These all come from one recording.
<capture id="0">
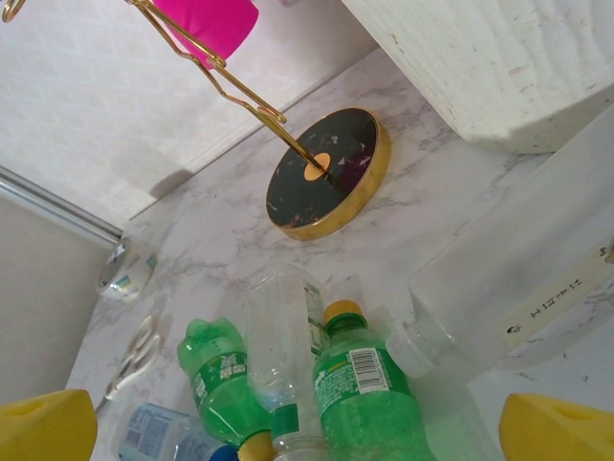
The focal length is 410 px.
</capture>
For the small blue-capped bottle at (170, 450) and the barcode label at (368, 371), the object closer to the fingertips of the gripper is the barcode label.
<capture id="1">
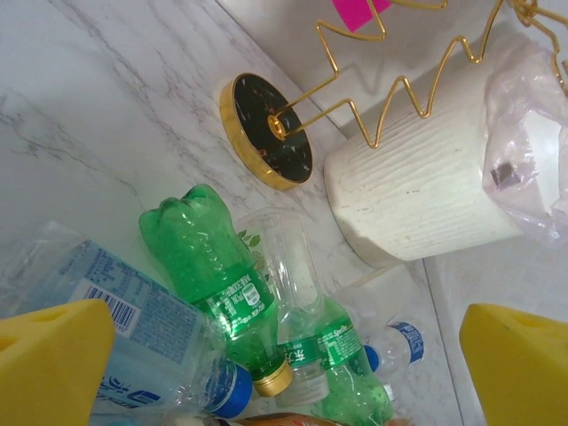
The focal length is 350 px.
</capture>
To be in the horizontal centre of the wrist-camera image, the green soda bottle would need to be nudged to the right.
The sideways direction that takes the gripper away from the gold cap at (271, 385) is right.
